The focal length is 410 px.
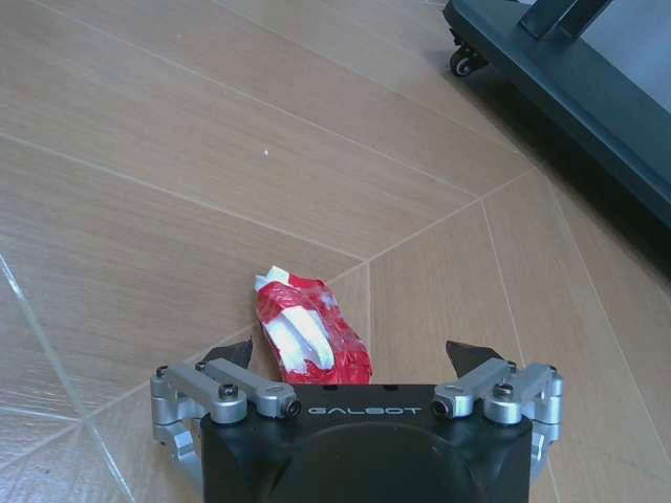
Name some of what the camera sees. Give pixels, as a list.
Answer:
- red-and-white wrapper [309,331]

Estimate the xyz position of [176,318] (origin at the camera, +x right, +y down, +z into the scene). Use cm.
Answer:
(-7.8, 3.2, 20.7)

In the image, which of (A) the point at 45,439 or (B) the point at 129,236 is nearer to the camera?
(A) the point at 45,439

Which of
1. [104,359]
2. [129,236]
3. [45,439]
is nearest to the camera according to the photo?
[45,439]

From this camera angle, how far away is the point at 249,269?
246 mm

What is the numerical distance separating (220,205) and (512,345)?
229 mm

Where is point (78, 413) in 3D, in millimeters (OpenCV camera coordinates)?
(-104, 65, 167)

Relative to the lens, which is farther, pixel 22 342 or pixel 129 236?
pixel 129 236

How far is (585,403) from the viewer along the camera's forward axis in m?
0.298

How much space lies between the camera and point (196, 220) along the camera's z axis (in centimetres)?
24.7

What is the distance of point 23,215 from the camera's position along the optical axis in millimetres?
202

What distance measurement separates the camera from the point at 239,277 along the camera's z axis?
0.239 m

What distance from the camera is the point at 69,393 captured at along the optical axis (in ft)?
0.556

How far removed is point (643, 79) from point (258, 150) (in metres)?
0.822

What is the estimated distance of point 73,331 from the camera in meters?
0.183

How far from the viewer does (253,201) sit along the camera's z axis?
276 mm

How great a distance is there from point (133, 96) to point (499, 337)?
313 millimetres

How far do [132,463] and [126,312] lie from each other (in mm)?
69
